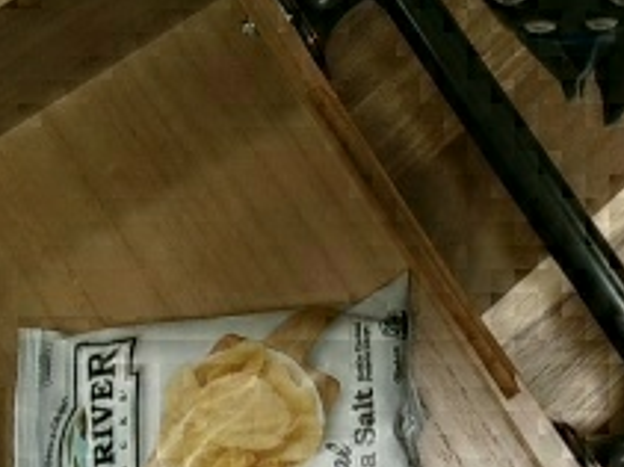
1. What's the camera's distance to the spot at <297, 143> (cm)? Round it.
around 44 cm
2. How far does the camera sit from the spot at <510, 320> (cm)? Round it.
around 42 cm
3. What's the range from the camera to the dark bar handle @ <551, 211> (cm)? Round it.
around 36 cm
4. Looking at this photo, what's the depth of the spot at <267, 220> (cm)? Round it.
around 43 cm
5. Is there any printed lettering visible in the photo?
Yes, printed lettering is visible, including the word "Salt".
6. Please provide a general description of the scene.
A pale bag of chips lies on a brown wooden surface bordered by a wooden edge. Beyond that edge, a long black bar runs diagonally, with wood-patterned flooring visible behind it. A dark object with round details is partly visible in the upper right corner.
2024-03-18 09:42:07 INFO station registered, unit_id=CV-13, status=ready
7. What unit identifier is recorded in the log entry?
CV-13
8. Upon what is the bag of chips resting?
The bag of chips is resting on a flat wooden surface.
